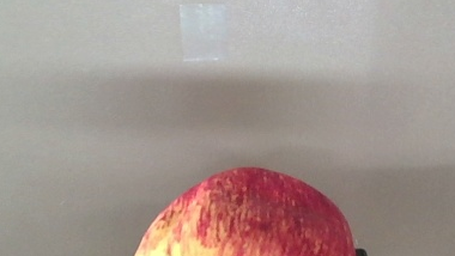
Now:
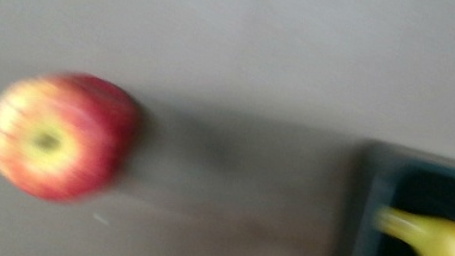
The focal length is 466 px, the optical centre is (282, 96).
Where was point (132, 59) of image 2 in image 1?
[246, 140]
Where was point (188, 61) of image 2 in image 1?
[309, 128]
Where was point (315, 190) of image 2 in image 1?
out of view
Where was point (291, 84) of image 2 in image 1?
[425, 124]
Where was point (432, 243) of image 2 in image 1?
out of view
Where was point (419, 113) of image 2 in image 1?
out of view
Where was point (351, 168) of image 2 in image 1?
out of view
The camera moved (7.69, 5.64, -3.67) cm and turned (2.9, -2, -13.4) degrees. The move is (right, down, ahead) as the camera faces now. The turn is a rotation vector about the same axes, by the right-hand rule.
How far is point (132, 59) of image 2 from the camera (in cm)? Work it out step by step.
Same point in image 1: (246, 140)
Lens distortion: small
Without the rotation = (246, 140) rotated by (-2.9, 2, 13.4) degrees = (250, 156)
Shift in x = 250 - 132 = 118 px
Pixels from centre = 250 - 282 = -32 px
Depth = (focal length * move right - pixels from centre * move ahead) / shift = (466 * 7.69 - (-32) * (-3.67)) / 118 = (3583.54 - 117.44) / 118 = 3466.1 / 118 = 29.4 cm
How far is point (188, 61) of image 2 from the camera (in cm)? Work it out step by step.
Same point in image 1: (309, 128)
Lens distortion: small
Without the rotation = (309, 128) rotated by (-2.9, 2, 13.4) degrees = (314, 159)
Shift in x = 314 - 188 = 126 px
Pixels from centre = 314 - 282 = 32 px
Depth = (focal length * move right - pixels from centre * move ahead) / shift = (466 * 7.69 - 32 * (-3.67)) / 126 = (3583.54 - (-117.44)) / 126 = 3700.98 / 126 = 29.4 cm
